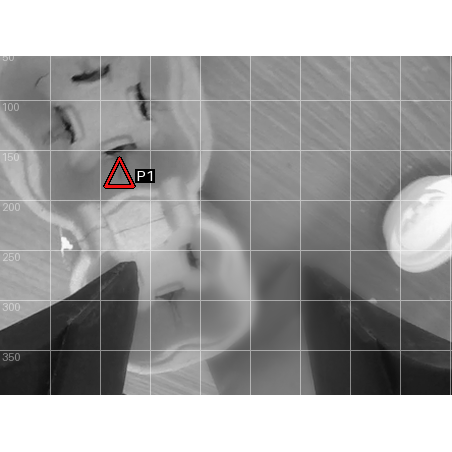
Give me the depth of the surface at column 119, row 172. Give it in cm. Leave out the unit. 25.1
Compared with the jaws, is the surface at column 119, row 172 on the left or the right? left
